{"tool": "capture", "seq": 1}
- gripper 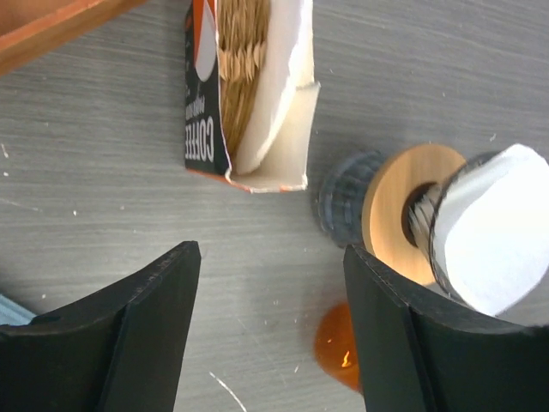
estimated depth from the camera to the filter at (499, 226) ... 23.3 centimeters
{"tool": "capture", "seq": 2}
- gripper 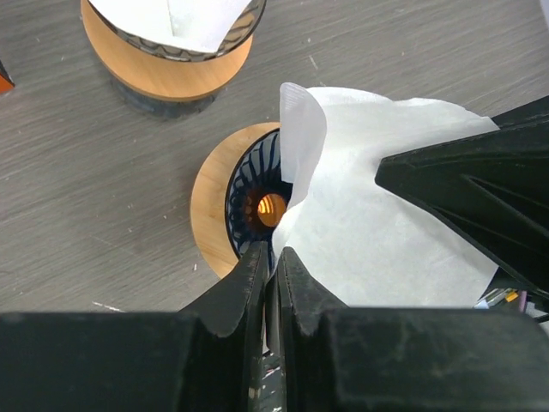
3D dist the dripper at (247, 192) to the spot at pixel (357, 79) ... 26.0 centimeters
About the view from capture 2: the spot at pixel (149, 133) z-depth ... 36.1 centimeters
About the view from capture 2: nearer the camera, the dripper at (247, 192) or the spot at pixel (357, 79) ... The dripper at (247, 192)
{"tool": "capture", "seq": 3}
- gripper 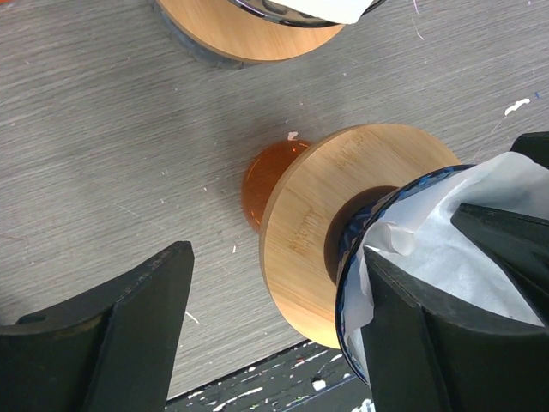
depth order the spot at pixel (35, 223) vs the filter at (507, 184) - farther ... The spot at pixel (35, 223)
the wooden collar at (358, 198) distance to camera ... 17.7 centimeters
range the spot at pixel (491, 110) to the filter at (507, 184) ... 27.1 centimeters
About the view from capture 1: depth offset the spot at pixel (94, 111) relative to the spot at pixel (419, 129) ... -13.1 centimeters
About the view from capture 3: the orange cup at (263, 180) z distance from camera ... 30.4 centimeters
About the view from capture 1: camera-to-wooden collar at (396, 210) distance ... 29.6 centimeters
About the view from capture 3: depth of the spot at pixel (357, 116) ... 32.0 centimeters
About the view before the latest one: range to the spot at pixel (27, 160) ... 32.8 centimeters
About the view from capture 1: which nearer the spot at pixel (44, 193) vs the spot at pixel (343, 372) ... The spot at pixel (44, 193)
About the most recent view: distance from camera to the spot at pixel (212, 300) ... 32.2 centimeters
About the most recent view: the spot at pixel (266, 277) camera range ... 17.4 centimeters
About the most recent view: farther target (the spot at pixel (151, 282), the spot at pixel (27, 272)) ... The spot at pixel (27, 272)
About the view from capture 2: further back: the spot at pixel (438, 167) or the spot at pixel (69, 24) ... The spot at pixel (69, 24)
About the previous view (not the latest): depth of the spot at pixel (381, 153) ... 15.9 centimeters
